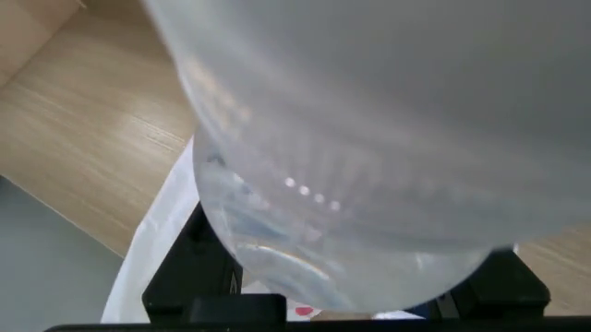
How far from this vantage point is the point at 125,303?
225mm

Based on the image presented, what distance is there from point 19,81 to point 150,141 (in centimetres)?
33.6

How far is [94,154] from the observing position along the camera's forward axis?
1.403 feet

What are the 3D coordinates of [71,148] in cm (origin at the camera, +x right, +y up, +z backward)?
(-33.0, 2.5, -44.3)

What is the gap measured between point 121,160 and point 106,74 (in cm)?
18.9

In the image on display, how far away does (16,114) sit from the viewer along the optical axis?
500 millimetres

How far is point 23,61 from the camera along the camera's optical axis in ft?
1.796

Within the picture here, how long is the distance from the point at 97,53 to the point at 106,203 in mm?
307

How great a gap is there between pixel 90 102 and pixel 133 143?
0.131 meters

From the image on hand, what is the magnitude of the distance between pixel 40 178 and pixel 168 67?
0.243 metres

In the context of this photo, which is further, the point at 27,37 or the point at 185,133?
the point at 27,37

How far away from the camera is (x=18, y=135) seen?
1.564 ft

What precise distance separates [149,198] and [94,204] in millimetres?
78

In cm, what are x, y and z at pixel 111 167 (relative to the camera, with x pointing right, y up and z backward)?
(-25.2, -0.3, -41.2)

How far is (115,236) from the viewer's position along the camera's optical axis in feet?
1.190

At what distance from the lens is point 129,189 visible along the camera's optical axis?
0.390m

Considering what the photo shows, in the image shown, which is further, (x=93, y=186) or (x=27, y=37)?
(x=27, y=37)

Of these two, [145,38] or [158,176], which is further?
[145,38]

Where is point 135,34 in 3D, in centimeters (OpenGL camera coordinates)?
(-28.7, 23.4, -53.9)

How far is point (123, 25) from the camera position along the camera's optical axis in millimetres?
560

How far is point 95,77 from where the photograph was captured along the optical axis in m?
0.507
